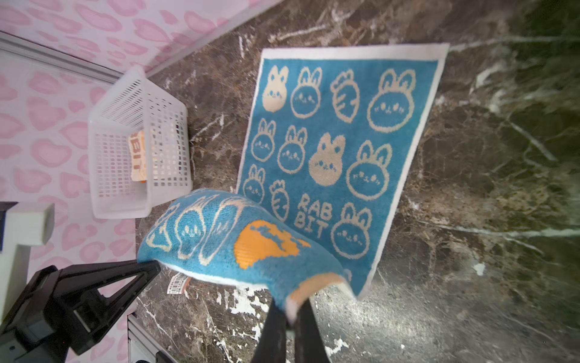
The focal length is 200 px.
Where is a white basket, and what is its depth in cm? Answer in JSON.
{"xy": [136, 106], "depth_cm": 48.8}
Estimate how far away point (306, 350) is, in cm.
6.0
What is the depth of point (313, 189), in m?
0.30
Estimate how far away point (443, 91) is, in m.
0.21
